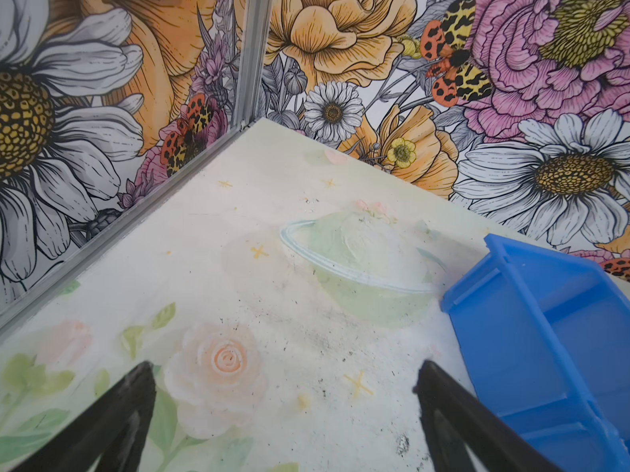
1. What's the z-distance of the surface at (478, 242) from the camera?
Approximately 54 cm
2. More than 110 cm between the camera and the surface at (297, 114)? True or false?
False
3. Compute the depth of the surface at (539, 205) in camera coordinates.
Approximately 58 cm
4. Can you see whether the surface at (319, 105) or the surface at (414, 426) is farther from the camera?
The surface at (319, 105)
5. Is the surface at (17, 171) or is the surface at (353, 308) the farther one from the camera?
The surface at (353, 308)
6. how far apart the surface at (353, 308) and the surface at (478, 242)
Approximately 33 cm
